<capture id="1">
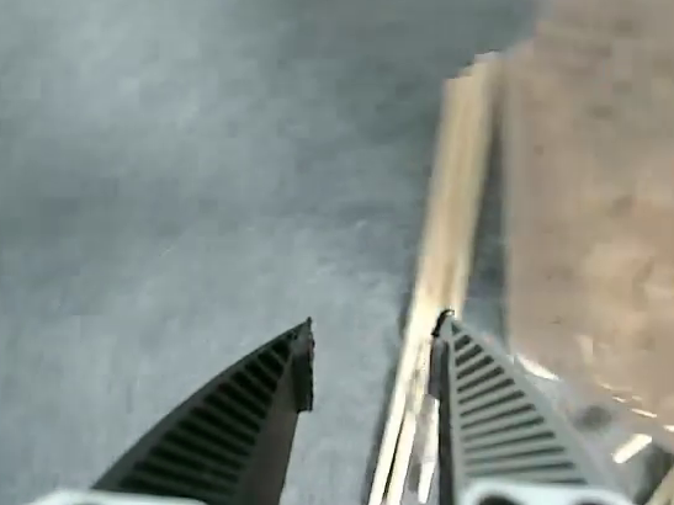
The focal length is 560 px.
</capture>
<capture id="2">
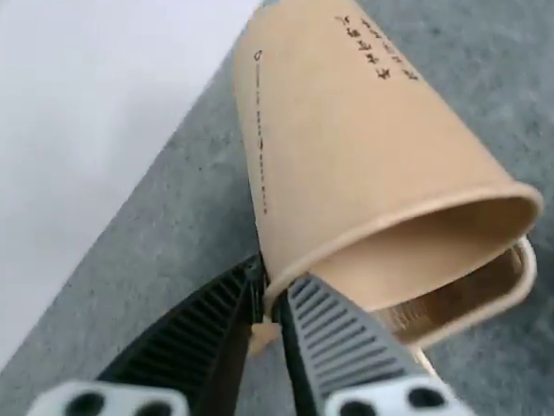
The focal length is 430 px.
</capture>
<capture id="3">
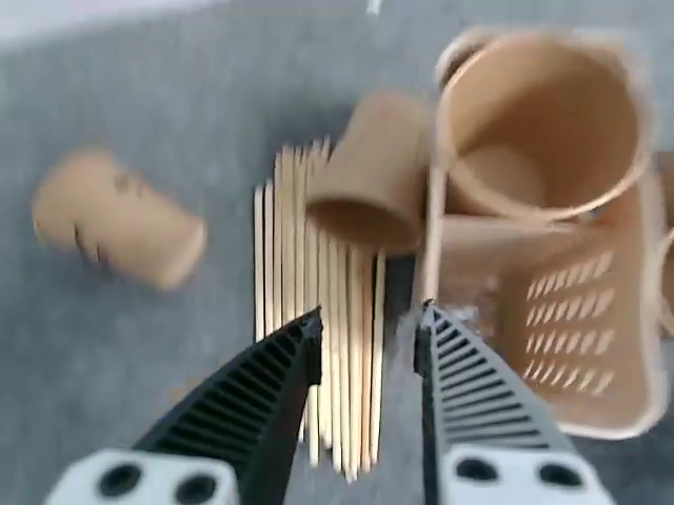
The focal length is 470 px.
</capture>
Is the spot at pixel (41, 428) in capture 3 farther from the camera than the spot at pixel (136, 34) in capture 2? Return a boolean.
false

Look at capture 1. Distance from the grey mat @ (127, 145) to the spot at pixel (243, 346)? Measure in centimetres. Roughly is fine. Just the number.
10

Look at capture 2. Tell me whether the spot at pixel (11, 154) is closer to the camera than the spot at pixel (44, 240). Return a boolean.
true

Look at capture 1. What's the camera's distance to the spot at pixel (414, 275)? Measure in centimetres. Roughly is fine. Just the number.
23

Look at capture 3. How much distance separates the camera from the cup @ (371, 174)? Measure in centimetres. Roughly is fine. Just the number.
26

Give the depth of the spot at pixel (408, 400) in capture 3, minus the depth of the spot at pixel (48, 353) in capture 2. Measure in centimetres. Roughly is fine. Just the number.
-20

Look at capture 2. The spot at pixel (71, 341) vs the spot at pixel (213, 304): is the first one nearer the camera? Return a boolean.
false

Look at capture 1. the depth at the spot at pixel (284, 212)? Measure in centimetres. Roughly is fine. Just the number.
24

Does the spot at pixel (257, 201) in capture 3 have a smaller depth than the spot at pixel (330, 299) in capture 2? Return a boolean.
false

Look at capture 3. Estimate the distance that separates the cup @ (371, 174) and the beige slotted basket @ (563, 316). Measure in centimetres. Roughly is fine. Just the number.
12

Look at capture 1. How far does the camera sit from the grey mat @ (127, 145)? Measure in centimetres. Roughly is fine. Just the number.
24

